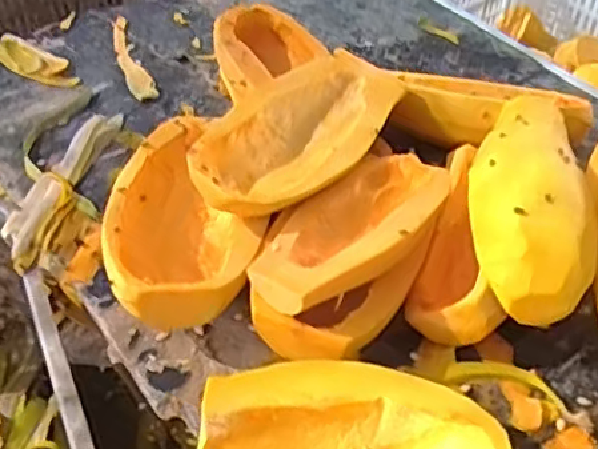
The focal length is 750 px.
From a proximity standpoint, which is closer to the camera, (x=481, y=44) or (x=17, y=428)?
(x=17, y=428)

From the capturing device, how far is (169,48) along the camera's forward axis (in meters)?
0.931

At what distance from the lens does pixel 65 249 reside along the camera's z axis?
694 mm

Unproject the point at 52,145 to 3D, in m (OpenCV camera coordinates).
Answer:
(-0.260, -0.083, 0.802)

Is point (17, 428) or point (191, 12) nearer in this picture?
point (17, 428)

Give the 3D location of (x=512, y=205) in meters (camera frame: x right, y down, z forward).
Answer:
(0.160, -0.014, 0.555)

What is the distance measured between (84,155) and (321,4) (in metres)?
0.414

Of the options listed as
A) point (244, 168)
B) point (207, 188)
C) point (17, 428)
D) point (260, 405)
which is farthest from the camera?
point (17, 428)

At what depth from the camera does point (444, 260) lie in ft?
2.141

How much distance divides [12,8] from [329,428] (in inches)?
41.57

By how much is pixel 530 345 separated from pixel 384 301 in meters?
0.139

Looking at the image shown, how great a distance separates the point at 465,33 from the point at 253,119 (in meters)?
0.421

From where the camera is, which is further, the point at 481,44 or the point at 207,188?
the point at 481,44

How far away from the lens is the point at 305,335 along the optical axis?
0.551 metres

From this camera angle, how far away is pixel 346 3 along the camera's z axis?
1013mm

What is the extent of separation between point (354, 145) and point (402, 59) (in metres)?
0.308

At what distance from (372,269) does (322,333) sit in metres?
0.060

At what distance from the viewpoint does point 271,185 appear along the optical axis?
61.6cm

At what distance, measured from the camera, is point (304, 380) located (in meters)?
0.529

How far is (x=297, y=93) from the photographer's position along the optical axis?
2.249 feet

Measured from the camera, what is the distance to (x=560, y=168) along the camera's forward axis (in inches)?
22.55

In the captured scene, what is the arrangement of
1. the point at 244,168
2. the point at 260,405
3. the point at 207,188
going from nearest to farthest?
the point at 260,405
the point at 207,188
the point at 244,168

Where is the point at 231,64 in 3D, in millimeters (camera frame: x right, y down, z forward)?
(-66, -155, 729)
